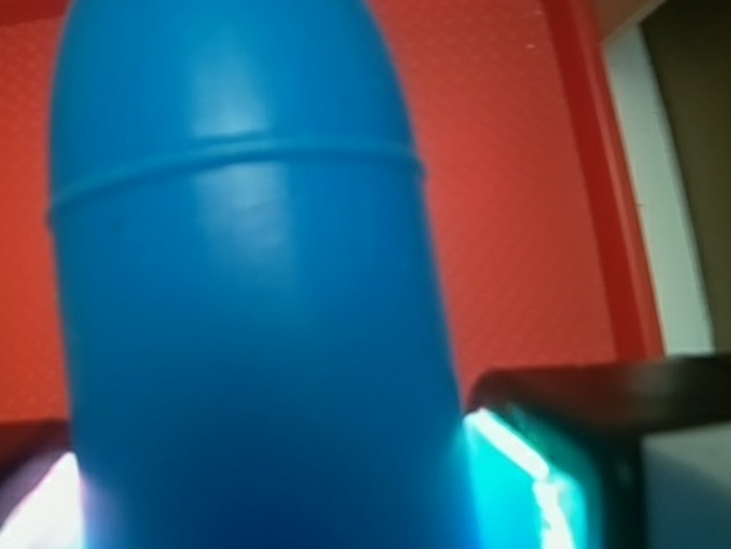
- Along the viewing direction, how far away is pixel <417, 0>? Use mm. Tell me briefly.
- Estimated at 316 mm.
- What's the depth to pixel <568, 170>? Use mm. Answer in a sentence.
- It's roughly 322 mm from the lens.
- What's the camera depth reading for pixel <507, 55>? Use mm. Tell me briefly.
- 322 mm.
